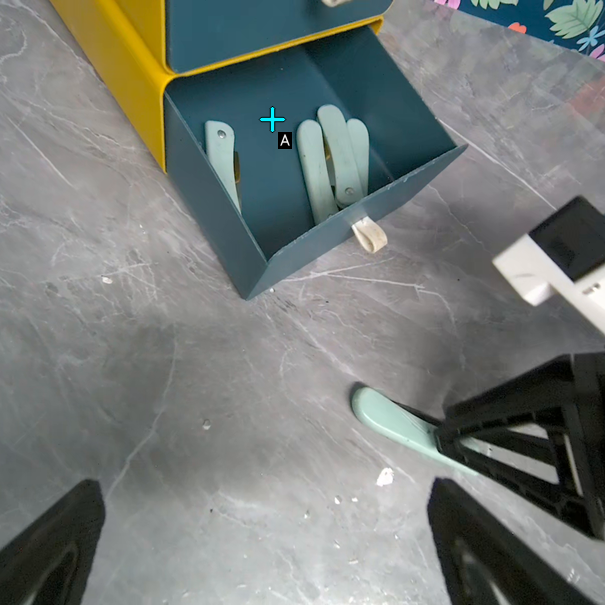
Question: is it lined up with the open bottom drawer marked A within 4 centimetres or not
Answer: No.

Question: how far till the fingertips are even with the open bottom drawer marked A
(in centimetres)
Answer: 26.0 centimetres.

